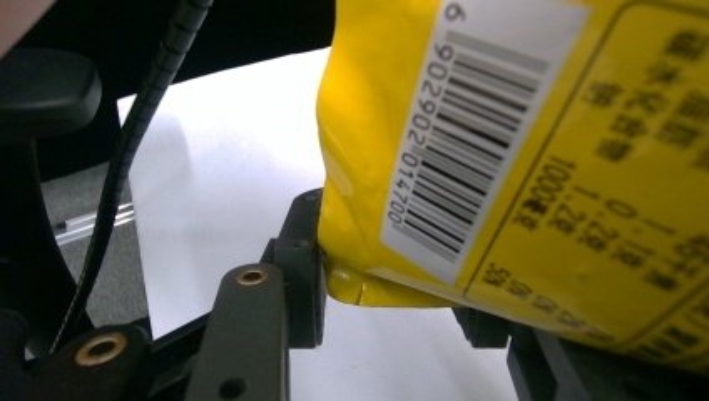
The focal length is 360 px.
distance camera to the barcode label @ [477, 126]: 0.049 meters.
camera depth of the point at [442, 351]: 0.181 meters.
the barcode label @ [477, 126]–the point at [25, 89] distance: 0.264 meters.
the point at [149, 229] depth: 0.241 meters.
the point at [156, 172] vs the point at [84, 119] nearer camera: The point at [84, 119].
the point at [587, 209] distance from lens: 0.045 meters.
